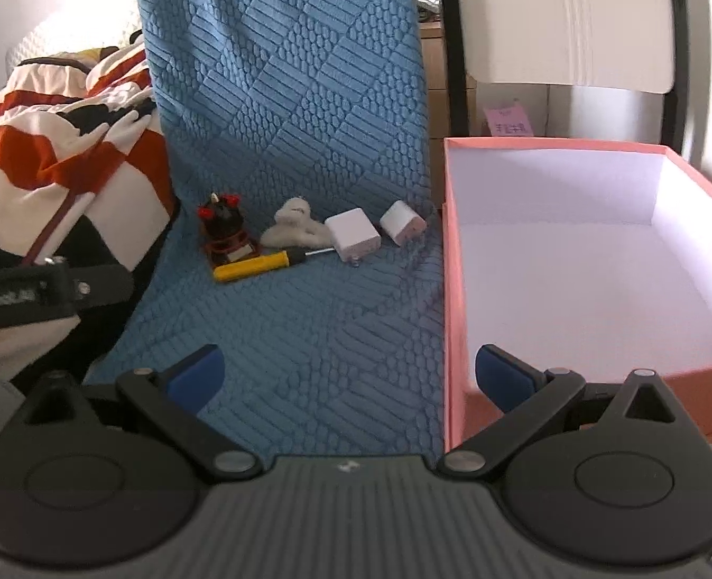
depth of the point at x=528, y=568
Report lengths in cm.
approx. 3.7 centimeters
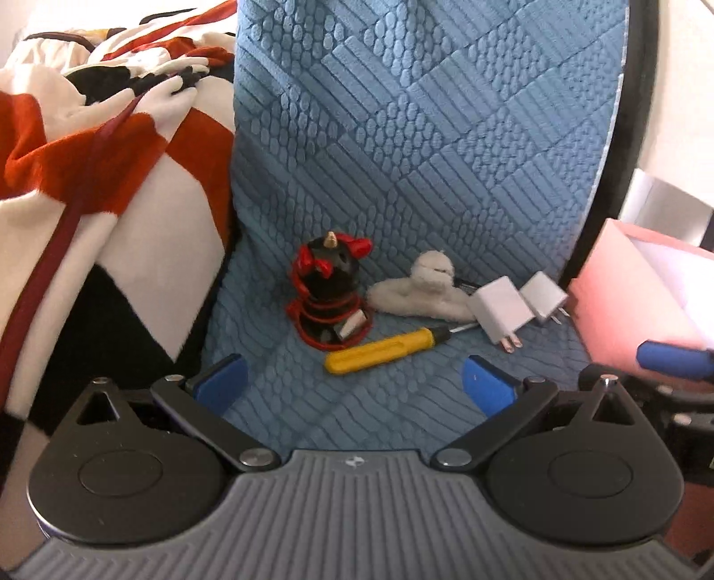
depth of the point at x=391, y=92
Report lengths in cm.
approx. 23.5 centimeters
